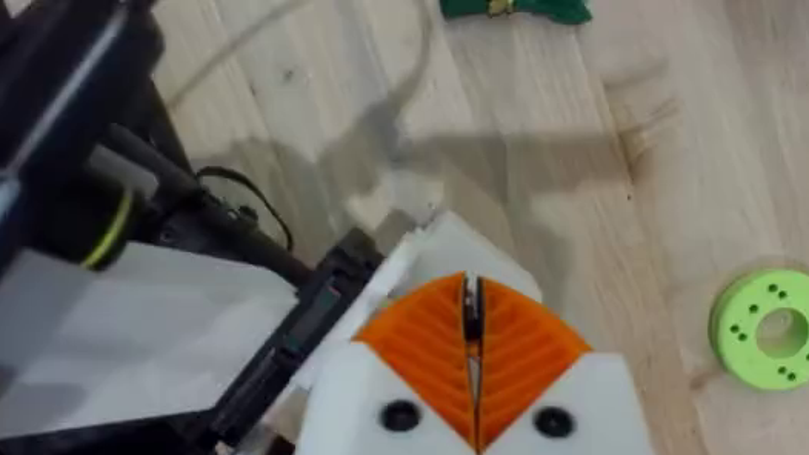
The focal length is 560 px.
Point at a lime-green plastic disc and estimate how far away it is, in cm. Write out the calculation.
Position in the image: (777, 322)
Endpoints: (775, 269), (775, 389)
Span in the image = 389 − 269 = 120 px
Real span ≈ 8.9 cm
Distance from the camera = focal length × real span ÷ span in the image = 560 × 8.9 ÷ 120 = 41.5 cm
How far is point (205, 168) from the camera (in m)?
0.391
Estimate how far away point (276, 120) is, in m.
0.388
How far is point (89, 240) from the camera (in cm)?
10.8
